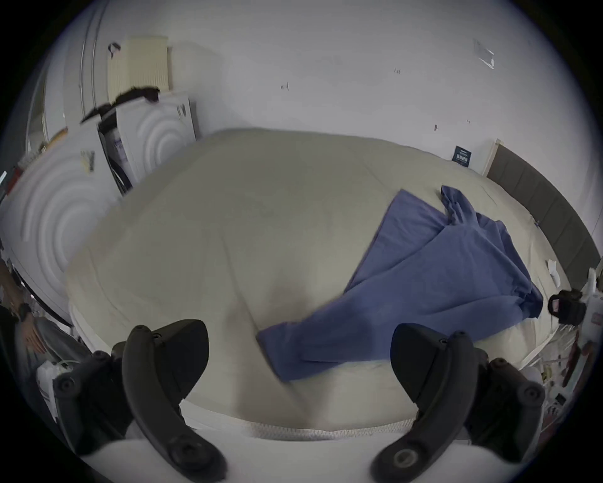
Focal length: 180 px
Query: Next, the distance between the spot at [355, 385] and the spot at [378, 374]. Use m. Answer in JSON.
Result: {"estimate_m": 0.03}
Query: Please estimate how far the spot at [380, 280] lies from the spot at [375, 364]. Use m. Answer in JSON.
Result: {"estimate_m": 0.11}
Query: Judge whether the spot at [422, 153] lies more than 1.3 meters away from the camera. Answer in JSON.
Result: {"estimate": false}
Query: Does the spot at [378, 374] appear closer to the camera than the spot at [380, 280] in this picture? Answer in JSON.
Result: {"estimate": true}
